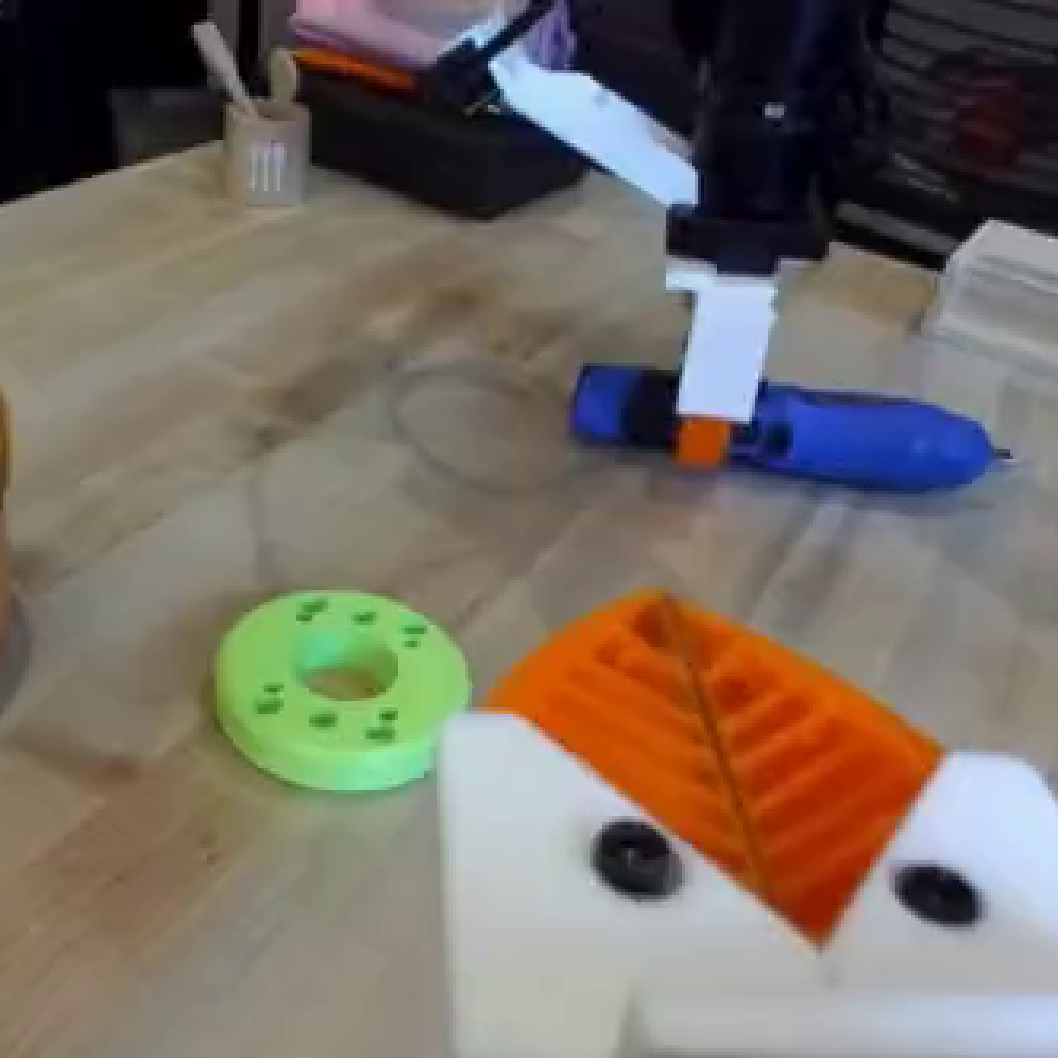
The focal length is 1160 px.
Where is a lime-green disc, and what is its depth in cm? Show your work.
Pixel: (339, 667)
Opposite edges: (215, 691), (470, 691)
Size in the image = 470 - 215 = 255 px
Real size ~ 8.7 cm
Depth = focal length * real size / size in the image = 1160 * 8.7 / 255 = 39.6 cm
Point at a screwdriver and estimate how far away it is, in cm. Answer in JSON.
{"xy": [826, 434], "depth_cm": 56.5}
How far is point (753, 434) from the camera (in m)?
0.569
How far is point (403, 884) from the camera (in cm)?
35.4
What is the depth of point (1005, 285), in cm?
75.6
